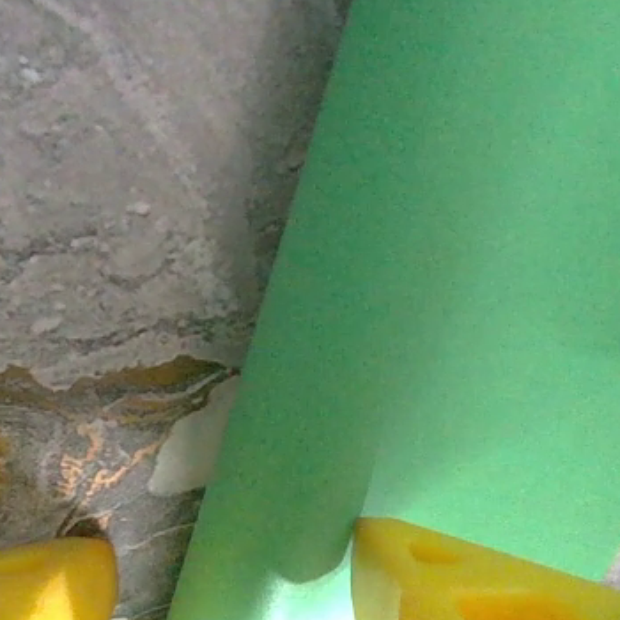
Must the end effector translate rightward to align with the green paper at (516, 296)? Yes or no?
yes

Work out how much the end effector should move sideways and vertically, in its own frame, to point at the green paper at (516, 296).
right by 36 mm, up by 35 mm

